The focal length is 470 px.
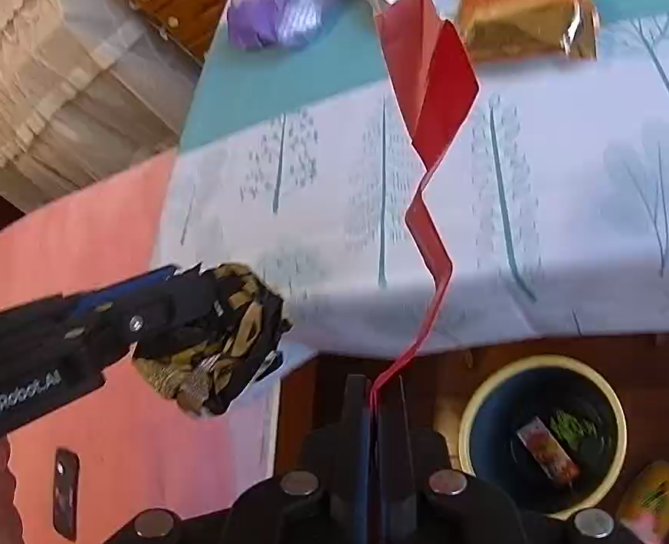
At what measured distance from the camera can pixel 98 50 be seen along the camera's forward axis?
46.33 inches

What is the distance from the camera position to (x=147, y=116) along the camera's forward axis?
148.8 cm

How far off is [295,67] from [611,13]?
12.25 inches

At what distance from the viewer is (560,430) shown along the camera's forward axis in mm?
761

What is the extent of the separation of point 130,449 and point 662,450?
887mm

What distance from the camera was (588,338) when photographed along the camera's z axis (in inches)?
31.53

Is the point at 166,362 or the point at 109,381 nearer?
the point at 166,362

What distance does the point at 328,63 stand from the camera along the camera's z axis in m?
0.43

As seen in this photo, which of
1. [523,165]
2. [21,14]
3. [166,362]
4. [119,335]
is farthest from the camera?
[21,14]

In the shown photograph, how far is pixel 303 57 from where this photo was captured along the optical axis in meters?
0.46

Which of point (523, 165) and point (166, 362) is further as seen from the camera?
point (523, 165)

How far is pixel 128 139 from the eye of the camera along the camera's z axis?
1.65 meters

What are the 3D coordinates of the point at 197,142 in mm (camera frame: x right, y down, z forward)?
(-157, -144, 508)

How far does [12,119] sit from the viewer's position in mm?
1492

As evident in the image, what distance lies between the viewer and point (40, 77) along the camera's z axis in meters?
1.28

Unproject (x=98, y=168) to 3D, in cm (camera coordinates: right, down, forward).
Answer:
(-94.3, -40.0, 168.8)

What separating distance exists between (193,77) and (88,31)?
0.41 metres

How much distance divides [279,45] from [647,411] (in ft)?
2.73

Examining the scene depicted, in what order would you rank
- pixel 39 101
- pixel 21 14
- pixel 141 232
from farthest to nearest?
pixel 39 101, pixel 21 14, pixel 141 232

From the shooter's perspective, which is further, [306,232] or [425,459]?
[306,232]

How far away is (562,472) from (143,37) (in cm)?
158.0

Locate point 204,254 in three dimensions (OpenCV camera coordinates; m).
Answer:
(-0.120, -0.016, 0.429)

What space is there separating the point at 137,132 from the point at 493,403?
59.10 inches
